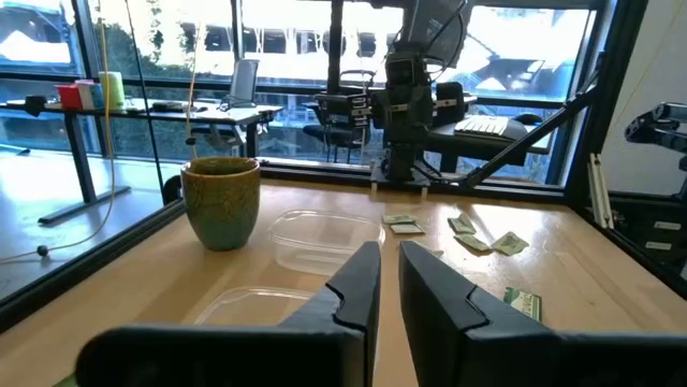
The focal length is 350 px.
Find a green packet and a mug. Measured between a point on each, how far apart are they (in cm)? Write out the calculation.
Green packet: at (526, 301), depth ≈ 40.0 cm
Mug: at (220, 178), depth ≈ 42.5 cm
Offset across the image ≈ 39.0 cm
Depth offset = 42.5 - 40.0 = 2.5 cm
Distance = √(offset across the image² + depth offset²) = √(39.0² + 2.5²) = 39.1 cm
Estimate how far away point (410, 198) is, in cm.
71.3
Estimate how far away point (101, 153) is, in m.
3.45
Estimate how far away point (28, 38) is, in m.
3.35
